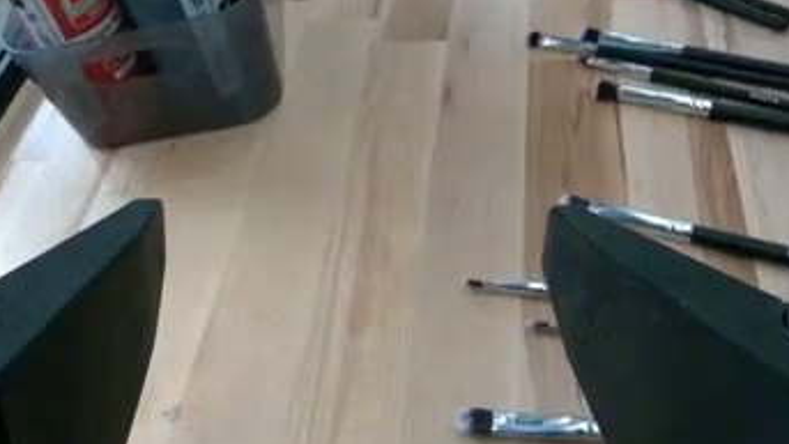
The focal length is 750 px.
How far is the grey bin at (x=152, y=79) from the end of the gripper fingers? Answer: Distance is 0.293 m.
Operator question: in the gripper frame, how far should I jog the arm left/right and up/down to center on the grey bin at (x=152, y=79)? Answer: It's 0.082 m to the left and 0.056 m down in the gripper's frame.
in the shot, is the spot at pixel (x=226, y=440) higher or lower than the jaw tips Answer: The spot at pixel (x=226, y=440) is lower in the shot.
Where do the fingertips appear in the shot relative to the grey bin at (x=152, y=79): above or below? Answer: In the shot, the fingertips are below the grey bin at (x=152, y=79).
